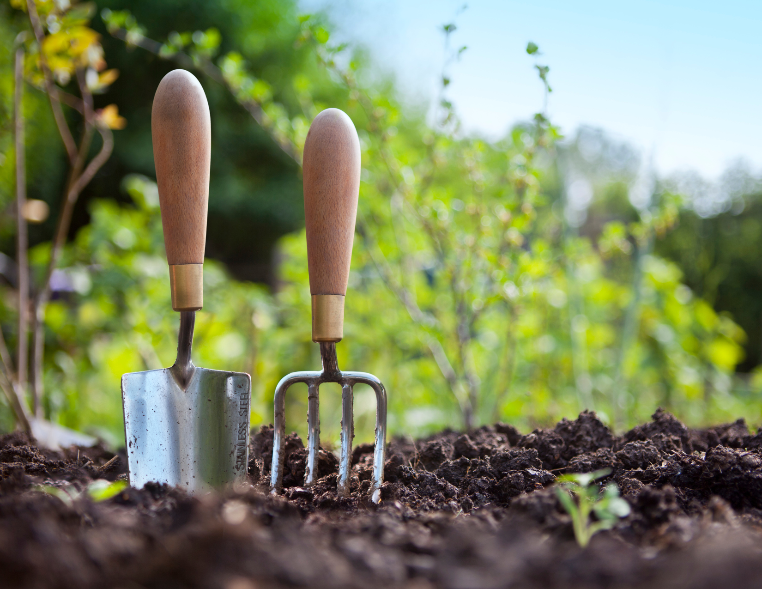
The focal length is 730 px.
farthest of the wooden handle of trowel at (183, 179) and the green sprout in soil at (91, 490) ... the wooden handle of trowel
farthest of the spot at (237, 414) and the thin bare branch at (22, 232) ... the thin bare branch at (22, 232)
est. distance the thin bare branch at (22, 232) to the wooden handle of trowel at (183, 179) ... 27 centimeters
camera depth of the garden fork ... 43 centimeters
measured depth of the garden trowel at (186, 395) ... 46 centimeters
